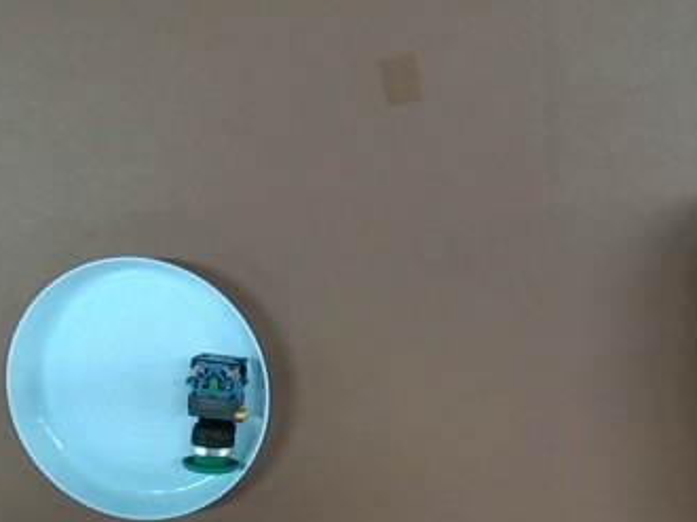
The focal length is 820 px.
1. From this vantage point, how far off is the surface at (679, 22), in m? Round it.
0.52 m
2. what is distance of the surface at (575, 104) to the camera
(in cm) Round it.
53 cm
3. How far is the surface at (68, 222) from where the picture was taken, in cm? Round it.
58 cm
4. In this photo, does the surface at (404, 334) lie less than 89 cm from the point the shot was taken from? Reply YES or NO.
YES
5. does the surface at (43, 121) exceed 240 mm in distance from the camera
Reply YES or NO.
YES
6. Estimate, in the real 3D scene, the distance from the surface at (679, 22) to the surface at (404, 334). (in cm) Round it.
26 cm
